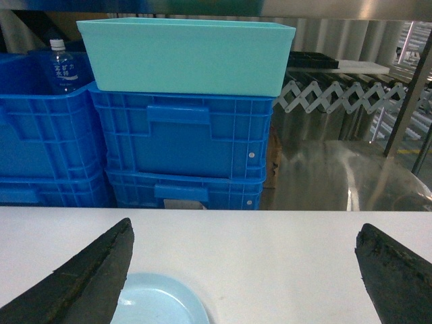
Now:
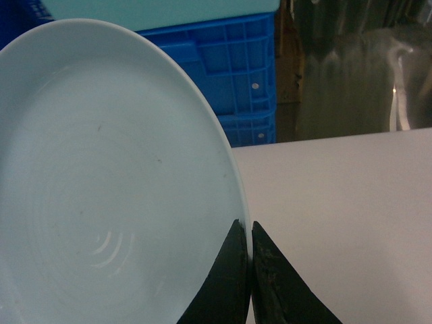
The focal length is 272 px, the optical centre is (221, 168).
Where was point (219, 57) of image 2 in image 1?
[226, 125]
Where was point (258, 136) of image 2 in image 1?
[247, 202]
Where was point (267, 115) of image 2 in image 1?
[258, 182]
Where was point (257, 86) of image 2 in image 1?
[253, 155]
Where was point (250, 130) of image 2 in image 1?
[240, 196]
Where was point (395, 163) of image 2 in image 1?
hidden
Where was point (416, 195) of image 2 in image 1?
hidden
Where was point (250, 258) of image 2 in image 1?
on the gripper
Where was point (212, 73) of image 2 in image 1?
[217, 138]
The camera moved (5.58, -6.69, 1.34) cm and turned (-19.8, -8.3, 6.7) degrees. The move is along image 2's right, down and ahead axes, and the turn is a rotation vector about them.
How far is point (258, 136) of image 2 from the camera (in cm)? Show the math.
Match in image 1: (247, 202)
Lens distortion: small
Without the rotation = (247, 202) rotated by (19.8, 8.3, -6.7) degrees = (287, 101)
Parallax in y = 101 - 136 = -35 px
Pixels from centre = 101 - 168 = -67 px
Depth = (focal length * move down - pixels from centre * move ahead) / parallax = (272 * (-6.69) - (-67) * 1.34) / (-35) = (-1819.68 - (-89.78)) / (-35) = -1729.9 / (-35) = 49.4 cm
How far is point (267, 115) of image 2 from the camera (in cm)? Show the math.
Match in image 1: (258, 182)
Lens distortion: small
Without the rotation = (258, 182) rotated by (19.8, 8.3, -6.7) degrees = (298, 77)
Parallax in y = 77 - 115 = -38 px
Pixels from centre = 77 - 168 = -91 px
Depth = (focal length * move down - pixels from centre * move ahead) / parallax = (272 * (-6.69) - (-91) * 1.34) / (-38) = (-1819.68 - (-121.94)) / (-38) = -1697.74 / (-38) = 44.7 cm
